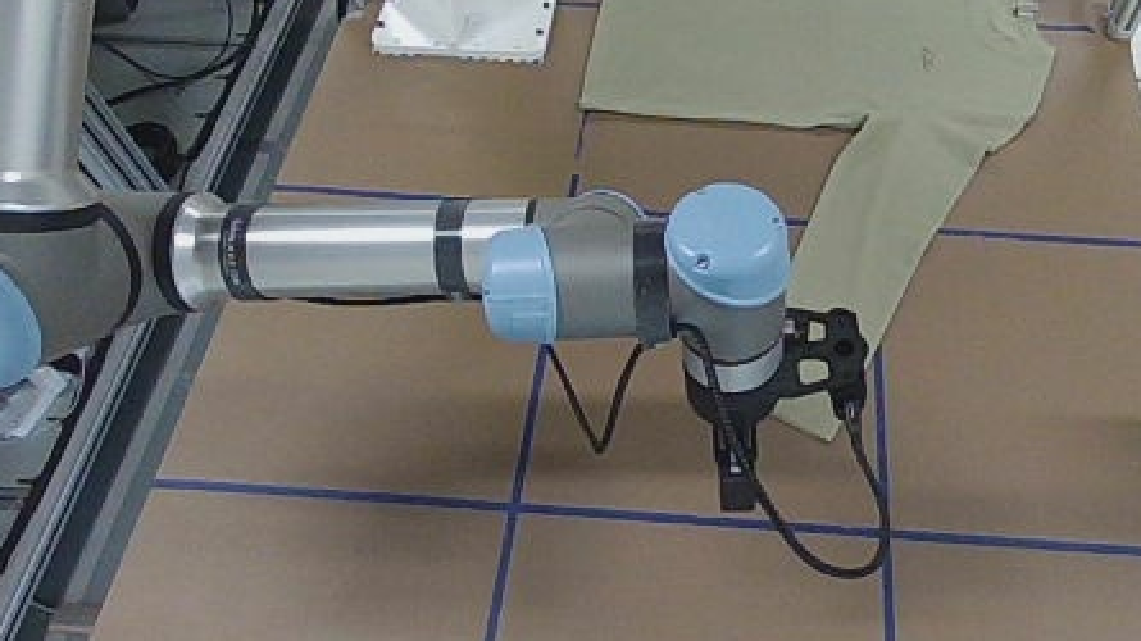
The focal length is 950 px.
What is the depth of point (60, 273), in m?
0.604
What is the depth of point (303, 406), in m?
1.088
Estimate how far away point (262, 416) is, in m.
1.084
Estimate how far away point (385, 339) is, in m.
1.138
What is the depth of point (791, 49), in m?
1.424
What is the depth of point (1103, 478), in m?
1.042
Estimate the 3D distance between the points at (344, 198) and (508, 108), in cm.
25.8
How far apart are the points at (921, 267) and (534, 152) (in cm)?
54.6
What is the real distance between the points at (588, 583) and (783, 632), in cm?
20.4
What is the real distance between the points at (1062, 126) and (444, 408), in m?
0.921
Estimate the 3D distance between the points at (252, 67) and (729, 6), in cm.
152.5
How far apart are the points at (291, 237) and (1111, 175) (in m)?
1.047
